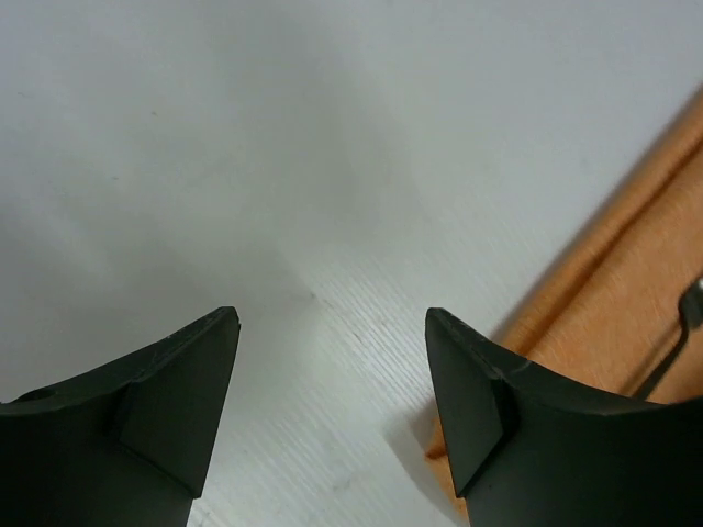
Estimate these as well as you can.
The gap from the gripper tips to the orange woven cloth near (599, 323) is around 6.7 in.
